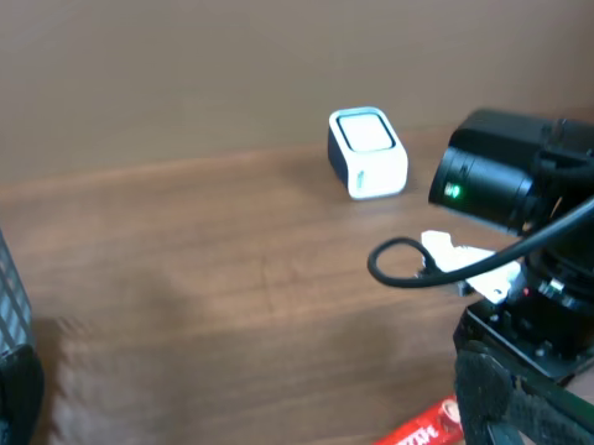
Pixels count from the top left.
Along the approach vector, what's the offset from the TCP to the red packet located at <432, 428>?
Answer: 14.1 centimetres
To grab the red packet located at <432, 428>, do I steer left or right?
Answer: right
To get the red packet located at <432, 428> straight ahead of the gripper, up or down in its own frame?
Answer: down
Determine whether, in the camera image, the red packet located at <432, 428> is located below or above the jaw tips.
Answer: below
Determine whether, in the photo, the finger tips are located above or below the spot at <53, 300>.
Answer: below
